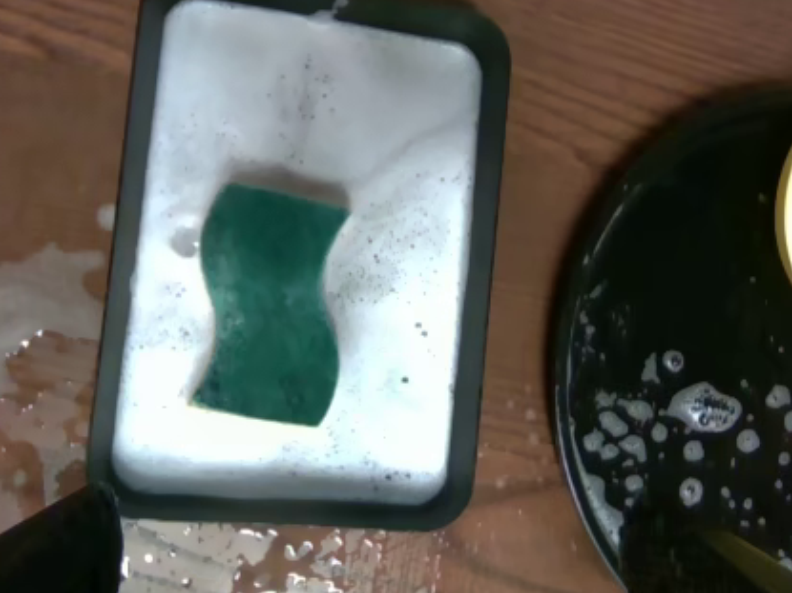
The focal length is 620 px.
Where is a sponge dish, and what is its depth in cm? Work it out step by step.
Location: (306, 260)
Endpoints: (262, 417), (276, 191)
Apparent size = √((276 - 262)² + (417 - 191)²) = 226 px
True size ≈ 11.2 cm
Distance from the camera = focal length · true size / apparent size = 620 · 11.2 / 226 = 30.7 cm
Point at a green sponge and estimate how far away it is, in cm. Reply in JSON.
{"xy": [266, 304], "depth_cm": 30.7}
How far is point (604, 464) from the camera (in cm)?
36.2
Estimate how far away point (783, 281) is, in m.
0.39
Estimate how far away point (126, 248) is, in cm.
31.0
